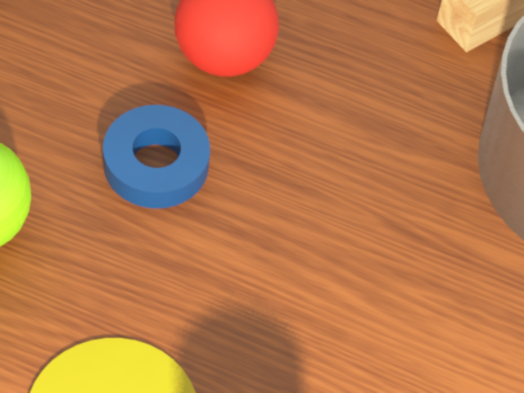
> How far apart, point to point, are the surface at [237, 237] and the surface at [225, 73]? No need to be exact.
Around 12 cm.
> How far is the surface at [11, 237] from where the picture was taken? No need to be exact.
Approximately 104 cm.
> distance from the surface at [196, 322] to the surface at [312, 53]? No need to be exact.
Around 23 cm.
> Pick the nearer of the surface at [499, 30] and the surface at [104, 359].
The surface at [104, 359] is closest.
